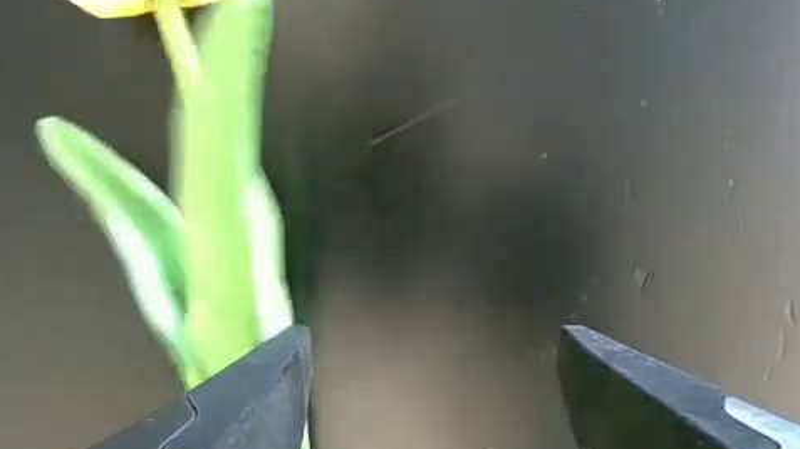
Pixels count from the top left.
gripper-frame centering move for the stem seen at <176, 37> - 6 cm to the left, then 6 cm up
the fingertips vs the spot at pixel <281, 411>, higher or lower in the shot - higher
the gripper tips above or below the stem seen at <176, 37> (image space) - below
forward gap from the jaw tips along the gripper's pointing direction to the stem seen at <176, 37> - 3 cm
